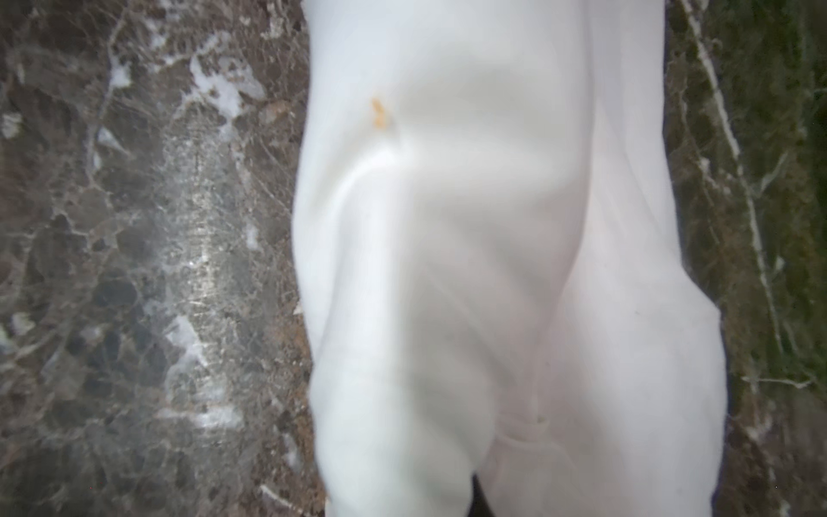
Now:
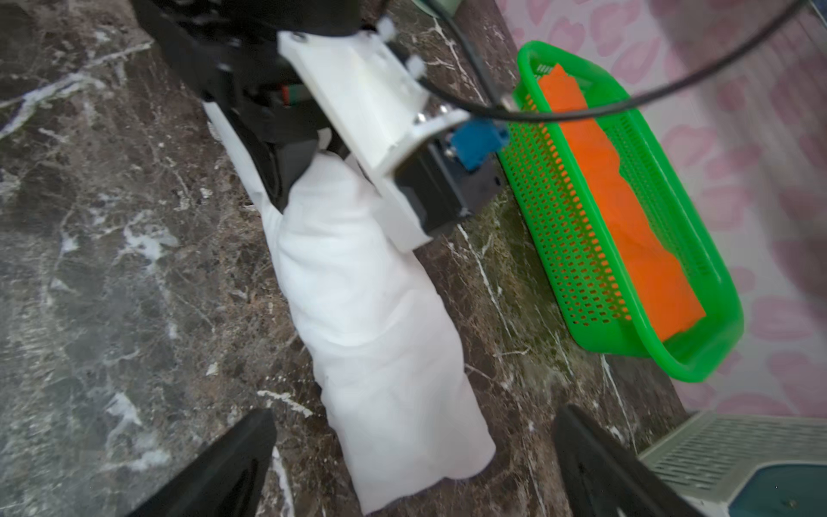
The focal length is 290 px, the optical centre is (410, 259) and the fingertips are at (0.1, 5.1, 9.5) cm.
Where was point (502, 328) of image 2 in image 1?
[769, 334]
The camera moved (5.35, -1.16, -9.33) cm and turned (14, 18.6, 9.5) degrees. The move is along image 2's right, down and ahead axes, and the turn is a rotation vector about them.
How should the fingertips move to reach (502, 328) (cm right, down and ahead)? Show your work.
In image 1: (769, 334)
Lens distortion: small
With the camera's turn undone = (769, 334) rotated by (-14, -18.6, -9.5) degrees = (617, 341)
Shift in x = 617 - 502 = 115 px
Pixels from centre = 617 - 410 = 207 px
Depth = (focal length × move right - pixels from centre × move ahead) / shift = (290 × 5.35 - 207 × (-9.33)) / 115 = (1551.5 - (-1931.31)) / 115 = 3482.81 / 115 = 30.3 cm
Right of the camera ≈ 9.6 cm
Down from the camera ≈ 6.8 cm
From the fingertips = (right, down, depth) - fingertips = (9.6, 6.8, 30.3) - (0.1, 5.1, 9.5) = (9.5, 1.7, 20.8) cm
Between the fingers? no
